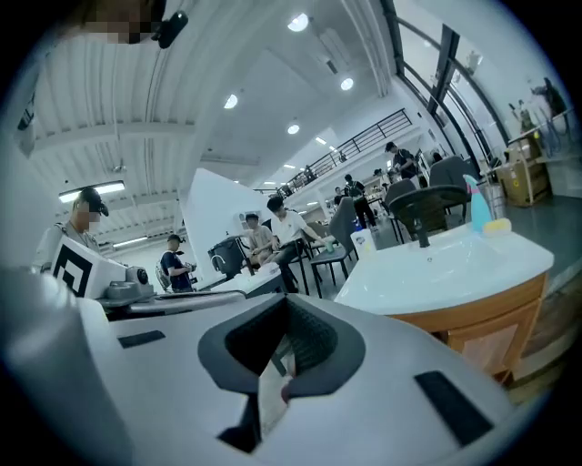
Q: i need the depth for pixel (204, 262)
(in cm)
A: Seen from the camera, pixel (204, 262) lies at a depth of 242.2 cm.
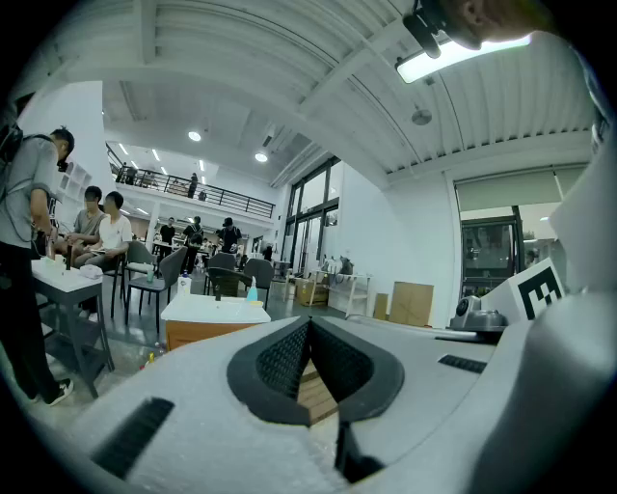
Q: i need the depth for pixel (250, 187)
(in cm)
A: Seen from the camera, pixel (250, 187) lies at a depth of 646.7 cm.
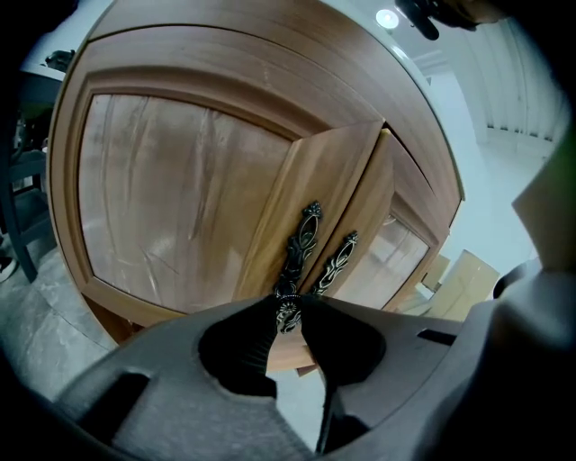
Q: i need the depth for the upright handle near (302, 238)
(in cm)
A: Seen from the camera, the upright handle near (302, 238) lies at a depth of 10.1 cm.
